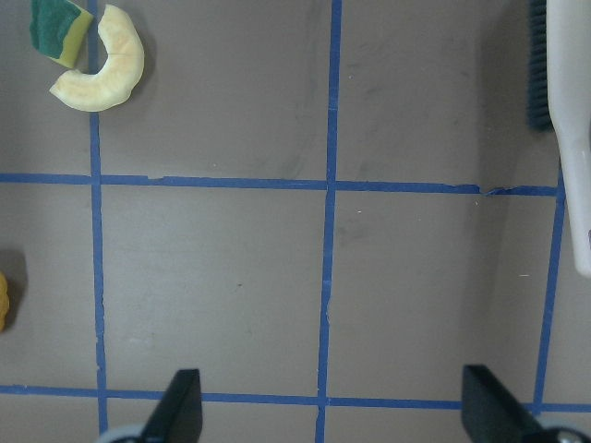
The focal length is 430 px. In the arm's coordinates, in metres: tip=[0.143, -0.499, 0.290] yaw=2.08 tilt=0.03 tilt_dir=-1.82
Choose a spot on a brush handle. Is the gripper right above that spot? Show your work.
Brush handle: pixel (567, 16)
Spot straight below the gripper: (316, 256)
Error right in the image ≈ 0.221 m
Error up in the image ≈ 0.219 m
Image right, in the arm's axes = (cos(yaw), sin(yaw)) = (cos(2.08), sin(2.08)) = (-0.487, 0.873)
Image up, in the arm's axes = (-sin(yaw), cos(yaw)) = (-0.873, -0.487)
Move = error right * image right + error up * image up = 0.221 * (-0.487, 0.873) + 0.219 * (-0.873, -0.487) = (-0.299, 0.086) m
New position = tip + move = (0.143, -0.499) + (-0.299, 0.086) = (-0.156, -0.413) m
Length of the move = sqrt((-0.299)^2 + 0.086^2) = 0.311 m
Lined up (within 0.02 m)? 0.311 >= 0.02, so no
